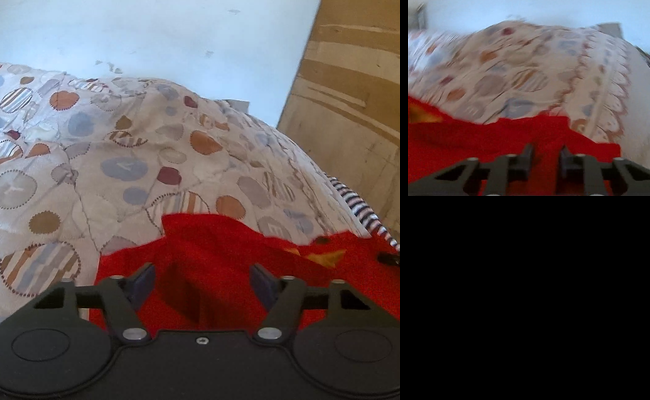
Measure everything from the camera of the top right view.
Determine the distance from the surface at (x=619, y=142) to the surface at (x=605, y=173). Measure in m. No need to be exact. ~0.16 metres
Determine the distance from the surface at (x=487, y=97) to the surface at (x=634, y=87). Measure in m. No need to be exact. ~0.31 metres
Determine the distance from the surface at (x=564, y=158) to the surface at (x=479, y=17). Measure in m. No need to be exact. ~1.62 metres
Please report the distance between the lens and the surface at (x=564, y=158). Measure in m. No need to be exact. ~0.10 metres
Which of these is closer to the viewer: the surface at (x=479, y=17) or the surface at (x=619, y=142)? the surface at (x=619, y=142)
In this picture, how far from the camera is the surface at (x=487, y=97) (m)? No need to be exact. ~0.36 metres
